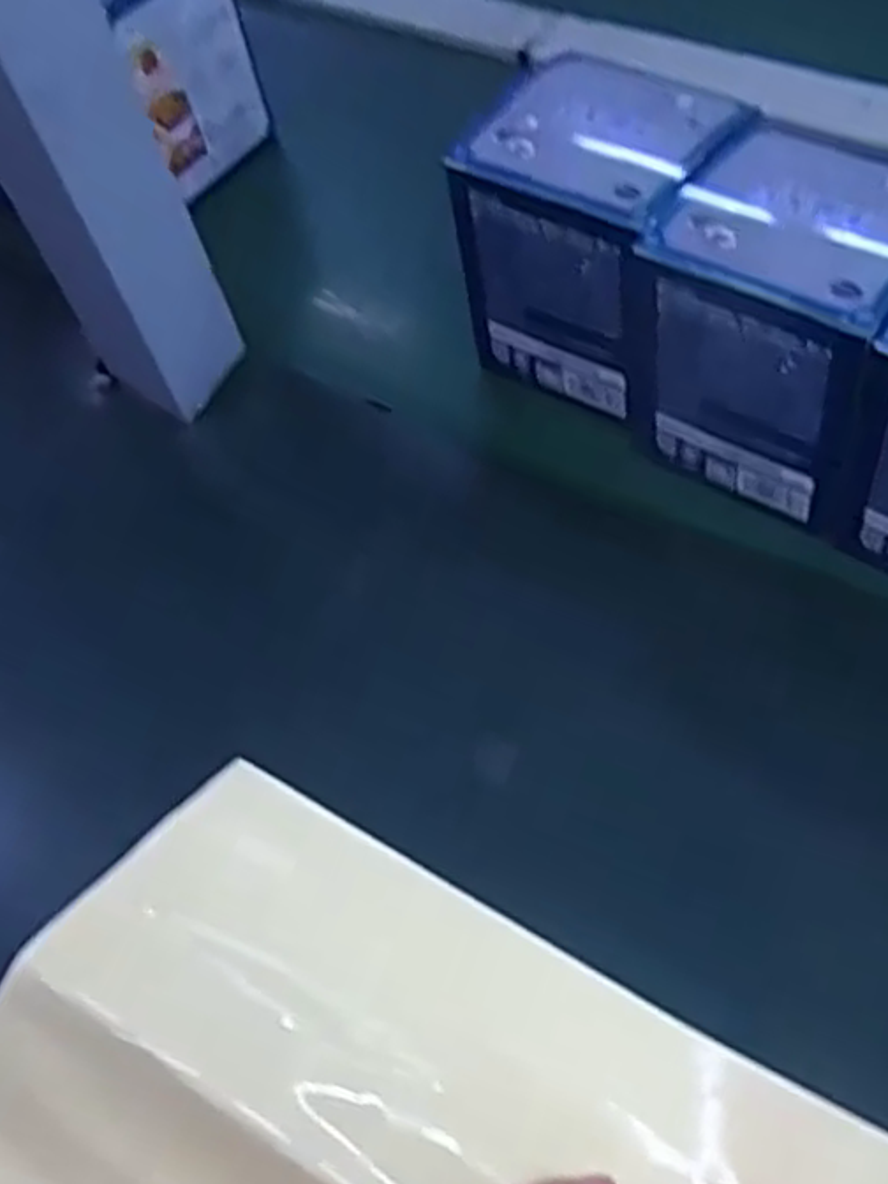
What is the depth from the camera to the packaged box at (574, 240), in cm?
40.9
